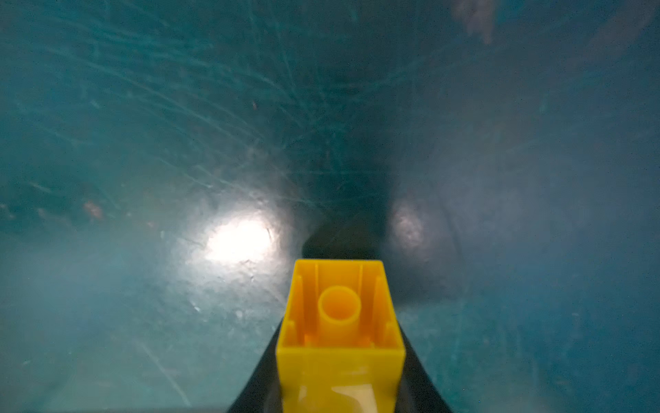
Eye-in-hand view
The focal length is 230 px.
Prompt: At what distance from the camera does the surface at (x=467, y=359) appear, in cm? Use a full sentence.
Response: The range from the camera to the surface at (x=467, y=359) is 11.0 centimeters.

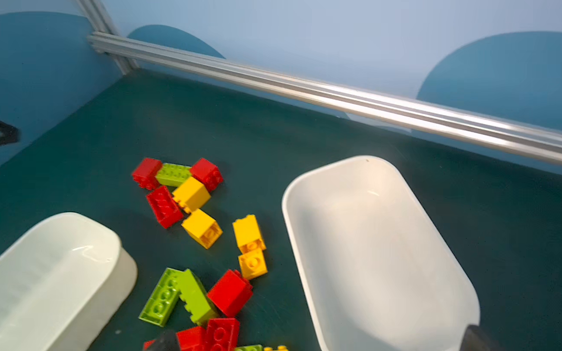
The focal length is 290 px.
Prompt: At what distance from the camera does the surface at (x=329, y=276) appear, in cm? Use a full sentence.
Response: The range from the camera to the surface at (x=329, y=276) is 37.2 centimeters.

